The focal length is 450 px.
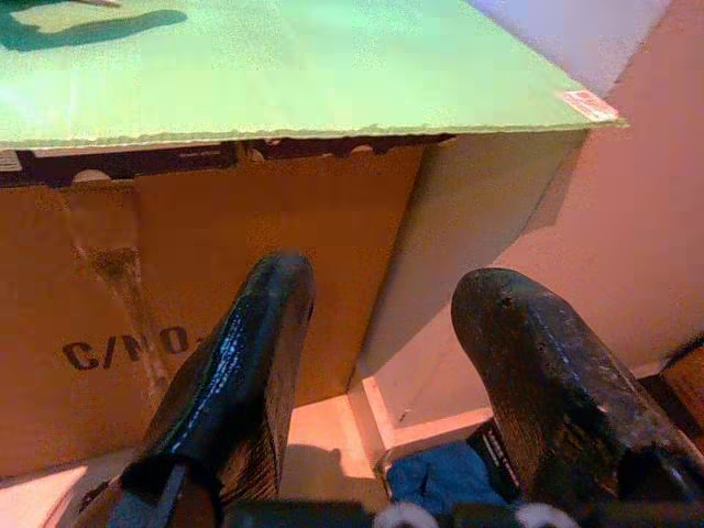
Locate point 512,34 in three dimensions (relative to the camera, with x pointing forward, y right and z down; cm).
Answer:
(31.4, 11.2, -15.7)

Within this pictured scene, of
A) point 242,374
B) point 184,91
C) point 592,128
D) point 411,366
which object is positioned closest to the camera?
point 242,374

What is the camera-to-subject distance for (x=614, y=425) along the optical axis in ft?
0.185

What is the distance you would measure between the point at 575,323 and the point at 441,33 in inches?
10.68

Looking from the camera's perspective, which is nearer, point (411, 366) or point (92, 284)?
point (92, 284)

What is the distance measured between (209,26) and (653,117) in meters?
0.270

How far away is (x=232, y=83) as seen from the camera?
19.7cm

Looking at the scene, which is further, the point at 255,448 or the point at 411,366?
the point at 411,366

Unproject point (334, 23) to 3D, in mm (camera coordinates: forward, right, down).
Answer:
(270, -11, -141)

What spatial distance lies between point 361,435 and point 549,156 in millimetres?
546

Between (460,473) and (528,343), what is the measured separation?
67.3 centimetres

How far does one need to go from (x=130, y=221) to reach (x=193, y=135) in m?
0.200

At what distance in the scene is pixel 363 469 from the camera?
0.675 meters

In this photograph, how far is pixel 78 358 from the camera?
436 millimetres

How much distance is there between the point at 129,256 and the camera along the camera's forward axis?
359 mm

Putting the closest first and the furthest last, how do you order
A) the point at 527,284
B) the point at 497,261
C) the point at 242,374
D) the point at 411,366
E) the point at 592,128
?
the point at 242,374 < the point at 527,284 < the point at 592,128 < the point at 497,261 < the point at 411,366

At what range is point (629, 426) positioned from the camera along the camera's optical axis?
5.7 centimetres

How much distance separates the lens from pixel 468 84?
0.803 feet

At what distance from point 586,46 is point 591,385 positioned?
0.266m

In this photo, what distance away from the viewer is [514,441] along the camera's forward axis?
0.077m

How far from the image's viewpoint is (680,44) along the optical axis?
0.241m

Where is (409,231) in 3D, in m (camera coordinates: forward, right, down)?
(0.484, 0.061, -0.028)
